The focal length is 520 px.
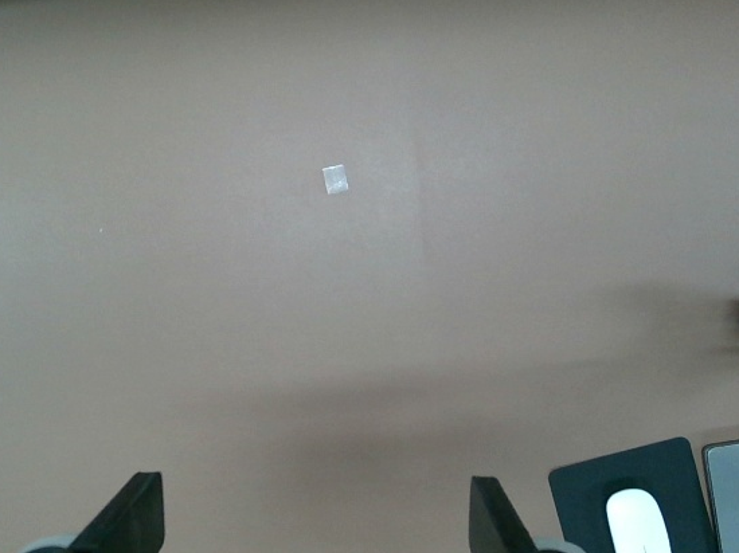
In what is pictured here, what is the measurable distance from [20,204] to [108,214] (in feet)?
0.349

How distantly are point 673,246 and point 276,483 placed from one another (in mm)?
523

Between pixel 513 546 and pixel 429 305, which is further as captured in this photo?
pixel 429 305

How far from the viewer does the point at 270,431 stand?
59.6cm

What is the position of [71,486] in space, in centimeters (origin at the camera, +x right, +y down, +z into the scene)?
(-35.7, 25.2, 60.0)

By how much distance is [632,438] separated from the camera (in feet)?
1.935

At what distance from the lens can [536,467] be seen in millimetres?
592

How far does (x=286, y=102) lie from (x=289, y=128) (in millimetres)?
29

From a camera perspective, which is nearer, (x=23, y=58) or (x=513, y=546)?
(x=513, y=546)

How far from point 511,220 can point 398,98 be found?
7.29 inches

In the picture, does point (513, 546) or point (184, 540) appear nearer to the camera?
point (513, 546)

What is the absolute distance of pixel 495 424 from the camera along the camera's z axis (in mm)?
592

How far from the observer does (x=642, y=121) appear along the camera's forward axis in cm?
58.1

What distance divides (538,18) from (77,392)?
0.677 metres

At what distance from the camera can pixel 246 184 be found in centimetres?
59.0

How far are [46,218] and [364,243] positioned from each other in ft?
1.227

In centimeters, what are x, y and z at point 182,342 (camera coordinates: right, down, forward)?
(-21.8, 7.7, 59.5)

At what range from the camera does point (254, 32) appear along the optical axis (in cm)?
58.5

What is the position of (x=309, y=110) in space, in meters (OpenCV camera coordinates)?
(-0.068, -0.186, 0.587)

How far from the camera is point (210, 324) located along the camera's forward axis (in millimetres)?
594

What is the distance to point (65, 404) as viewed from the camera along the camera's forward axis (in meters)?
0.599
